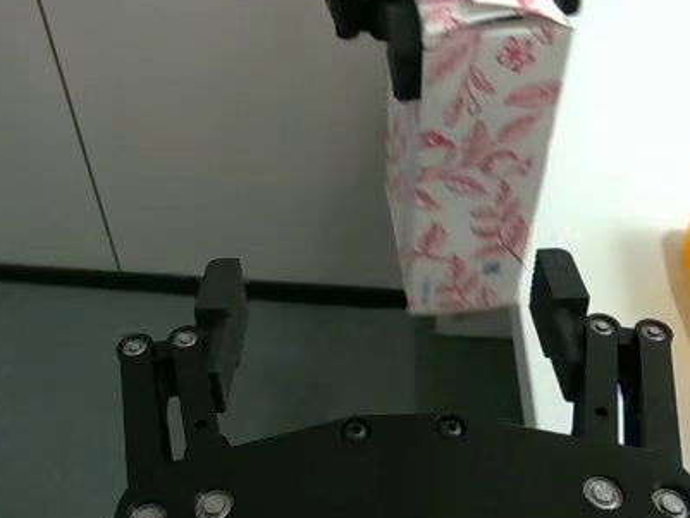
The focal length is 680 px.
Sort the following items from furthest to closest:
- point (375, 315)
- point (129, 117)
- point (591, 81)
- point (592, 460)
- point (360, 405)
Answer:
point (375, 315) → point (360, 405) → point (129, 117) → point (591, 81) → point (592, 460)

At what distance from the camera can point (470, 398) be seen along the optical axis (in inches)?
43.57

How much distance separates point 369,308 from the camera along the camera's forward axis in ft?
4.081

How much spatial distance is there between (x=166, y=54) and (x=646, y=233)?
0.682 m

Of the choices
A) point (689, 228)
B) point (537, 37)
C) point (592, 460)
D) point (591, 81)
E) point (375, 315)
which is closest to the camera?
point (592, 460)

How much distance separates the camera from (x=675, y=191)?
468 mm

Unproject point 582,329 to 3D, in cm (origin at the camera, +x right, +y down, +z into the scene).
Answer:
(5.4, 1.6, 15.4)

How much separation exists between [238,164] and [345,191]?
0.167 metres

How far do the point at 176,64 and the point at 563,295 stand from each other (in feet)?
2.752

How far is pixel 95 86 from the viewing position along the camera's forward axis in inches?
37.13

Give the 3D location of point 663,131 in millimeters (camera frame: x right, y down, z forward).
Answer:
(252, -101, 520)

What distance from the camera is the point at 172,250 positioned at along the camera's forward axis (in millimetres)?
1176

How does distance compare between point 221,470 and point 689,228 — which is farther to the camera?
point 689,228

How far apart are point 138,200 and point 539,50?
102.5 cm

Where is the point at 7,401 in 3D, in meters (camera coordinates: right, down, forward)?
(-0.538, 0.226, 1.111)

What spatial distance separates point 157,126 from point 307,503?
36.99 inches

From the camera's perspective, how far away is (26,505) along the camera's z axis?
98.4 centimetres

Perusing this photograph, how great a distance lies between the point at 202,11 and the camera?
84.1 cm

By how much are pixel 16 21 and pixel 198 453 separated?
36.65 inches

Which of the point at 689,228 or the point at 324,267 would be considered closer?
the point at 689,228

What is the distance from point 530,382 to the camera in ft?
1.228

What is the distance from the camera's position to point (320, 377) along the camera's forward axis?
115.2cm
